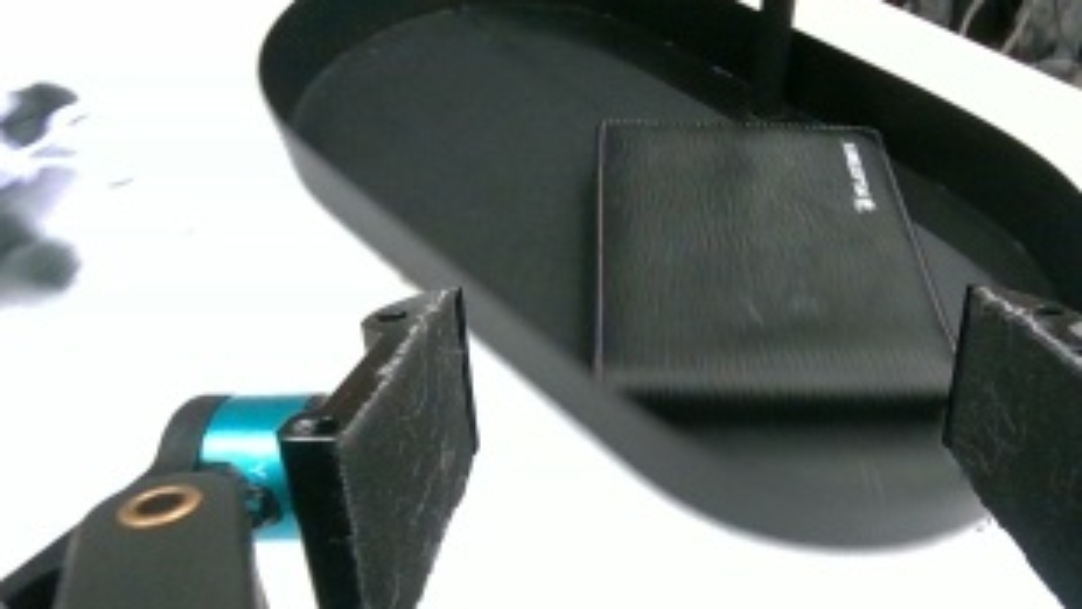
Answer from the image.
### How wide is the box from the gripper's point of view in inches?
3.7 in

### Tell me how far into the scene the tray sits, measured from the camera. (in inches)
6.7 in

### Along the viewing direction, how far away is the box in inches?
8.6 in

